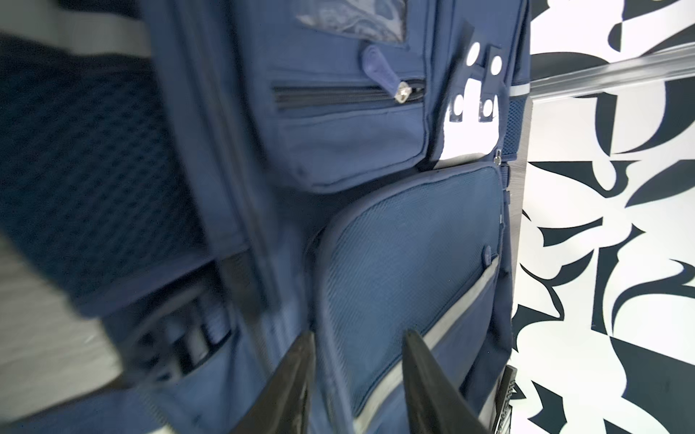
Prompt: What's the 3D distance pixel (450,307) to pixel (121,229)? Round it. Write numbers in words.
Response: Twenty centimetres.

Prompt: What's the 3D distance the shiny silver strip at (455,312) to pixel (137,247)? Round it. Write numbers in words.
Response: Twenty centimetres.

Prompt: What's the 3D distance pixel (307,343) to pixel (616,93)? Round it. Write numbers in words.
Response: Seventy-one centimetres.

